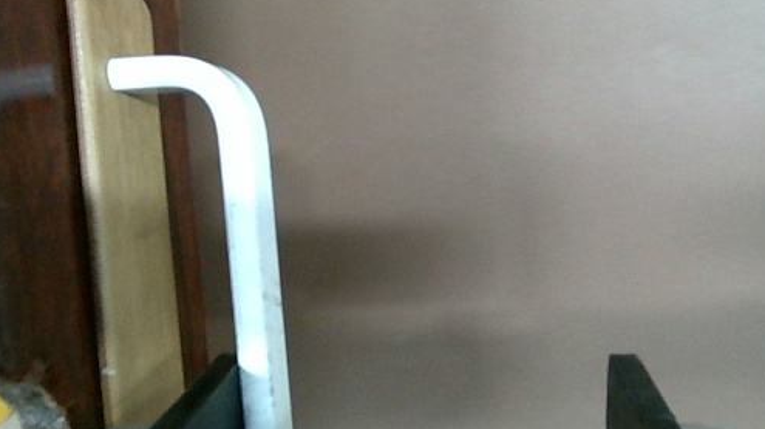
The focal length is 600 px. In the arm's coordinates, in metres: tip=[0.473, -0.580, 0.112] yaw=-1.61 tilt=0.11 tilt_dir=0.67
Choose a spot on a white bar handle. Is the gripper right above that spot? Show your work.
White bar handle: at (240, 127)
Where the gripper would land: (467, 296)
Error right in the image: about -0.041 m
Error up in the image: about 0.073 m
Image right, in the arm's axes = (cos(yaw), sin(yaw)) = (cos(-1.61), sin(-1.61)) = (-0.039, -0.999)
Image up, in the arm's axes = (-sin(yaw), cos(yaw)) = (0.999, -0.039)
Move = error right * image right + error up * image up = -0.041 * (-0.039, -0.999) + 0.073 * (0.999, -0.039) = (0.075, 0.038) m
Goal = tip + move = (0.473, -0.580) + (0.075, 0.038) = (0.548, -0.542) m
Distance to move = sqrt(0.075^2 + 0.038^2) = 0.084 m
Lined up (within 0.02 m)? 0.084 >= 0.02, so no
